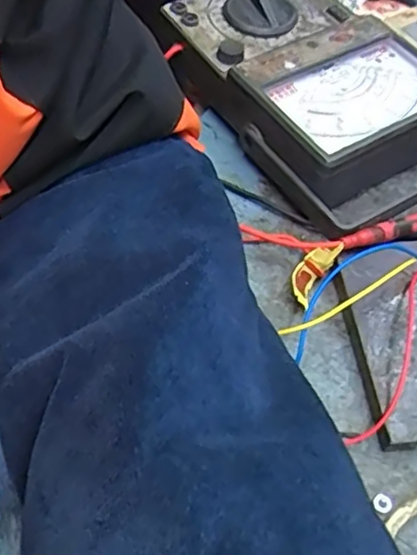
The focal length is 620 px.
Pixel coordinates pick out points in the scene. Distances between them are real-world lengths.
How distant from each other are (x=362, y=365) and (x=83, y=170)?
0.159m

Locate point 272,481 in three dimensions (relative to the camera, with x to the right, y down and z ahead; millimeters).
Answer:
(18, 57, 177)

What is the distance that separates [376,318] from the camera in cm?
30.5

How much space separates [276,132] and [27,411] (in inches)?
8.02

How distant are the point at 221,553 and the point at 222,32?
1.009 feet

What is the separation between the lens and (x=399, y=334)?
0.300 m

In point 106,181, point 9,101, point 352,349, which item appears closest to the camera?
point 9,101

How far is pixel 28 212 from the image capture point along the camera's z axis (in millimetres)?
232

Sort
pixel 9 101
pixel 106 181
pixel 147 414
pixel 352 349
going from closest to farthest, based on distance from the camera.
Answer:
1. pixel 147 414
2. pixel 9 101
3. pixel 106 181
4. pixel 352 349

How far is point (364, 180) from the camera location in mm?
356

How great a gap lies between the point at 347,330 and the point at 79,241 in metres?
0.153

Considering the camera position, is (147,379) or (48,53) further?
(48,53)

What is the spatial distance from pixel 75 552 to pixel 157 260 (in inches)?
3.80

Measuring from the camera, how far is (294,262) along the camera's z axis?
0.333 metres

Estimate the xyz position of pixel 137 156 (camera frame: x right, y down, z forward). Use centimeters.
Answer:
(-2.8, -4.8, 24.3)

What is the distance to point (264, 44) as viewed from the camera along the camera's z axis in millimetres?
370

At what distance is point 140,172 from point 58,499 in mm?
121

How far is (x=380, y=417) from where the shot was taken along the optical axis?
27.9cm

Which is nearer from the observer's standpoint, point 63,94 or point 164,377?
point 164,377

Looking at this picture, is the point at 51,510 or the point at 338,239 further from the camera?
the point at 338,239

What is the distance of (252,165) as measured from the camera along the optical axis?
1.210 feet

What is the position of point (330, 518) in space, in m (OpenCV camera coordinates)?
(0.034, 0.068, 0.178)

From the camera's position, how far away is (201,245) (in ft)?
0.730
